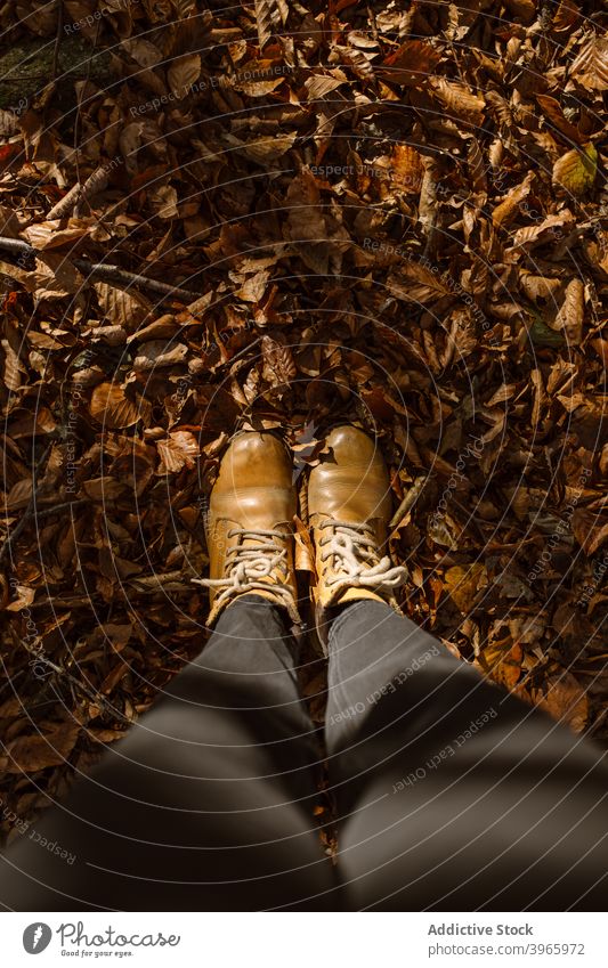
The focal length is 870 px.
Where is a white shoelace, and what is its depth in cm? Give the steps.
Pixel: (252, 566)
Edge pixels: (205, 587), (285, 537)
Size in pixels = √((285 − 205)² + (587 − 537)²) = 94 px
Physical size ≈ 10.4 cm
Depth = focal length × physical size ÷ size in pixels = 870 × 10.4 ÷ 94 = 96.3 cm
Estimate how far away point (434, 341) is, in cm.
98.9
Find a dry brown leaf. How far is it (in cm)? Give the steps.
Pixel: (560, 699)
Edge pixels: (519, 689), (588, 715)
Size in pixels = √((588 − 519)² + (715 − 689)²) = 74 px
Physical size ≈ 8.1 cm
Depth = focal length × physical size ÷ size in pixels = 870 × 8.1 ÷ 74 = 95.2 cm
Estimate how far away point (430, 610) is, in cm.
97.9
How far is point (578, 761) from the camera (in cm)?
71.6
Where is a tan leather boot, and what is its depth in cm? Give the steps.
Pixel: (351, 525)
Edge pixels: (324, 641), (349, 426)
Size in pixels = √((349 − 324)² + (641 − 426)²) = 216 px
Physical size ≈ 24.9 cm
Depth = focal length × physical size ÷ size in pixels = 870 × 24.9 ÷ 216 = 100.3 cm
